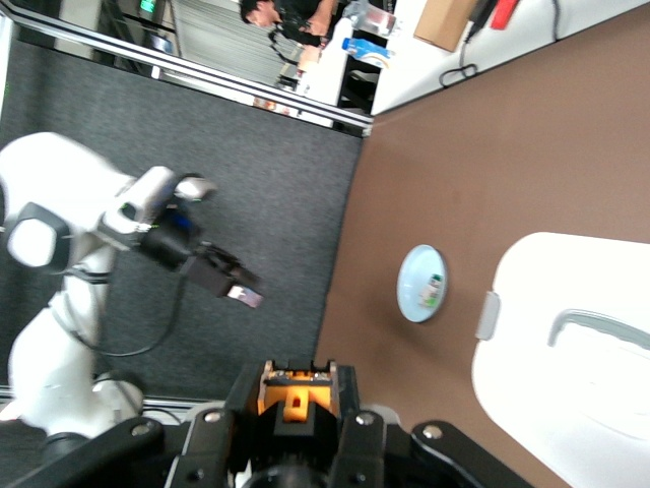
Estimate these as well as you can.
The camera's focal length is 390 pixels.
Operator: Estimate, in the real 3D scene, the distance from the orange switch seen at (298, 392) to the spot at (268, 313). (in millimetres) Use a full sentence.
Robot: The estimated distance from the spot at (268, 313) to the orange switch seen at (298, 392) is 1456 millimeters.
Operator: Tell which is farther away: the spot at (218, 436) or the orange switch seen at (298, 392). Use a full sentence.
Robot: Of the spot at (218, 436) and the orange switch seen at (298, 392), the one sitting further away is the orange switch seen at (298, 392).
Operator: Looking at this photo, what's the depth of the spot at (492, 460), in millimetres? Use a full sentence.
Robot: From where the picture was taken, the spot at (492, 460) is about 98 millimeters away.
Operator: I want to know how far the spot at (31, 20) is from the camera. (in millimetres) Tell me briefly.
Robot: The depth of the spot at (31, 20) is 1149 millimeters.
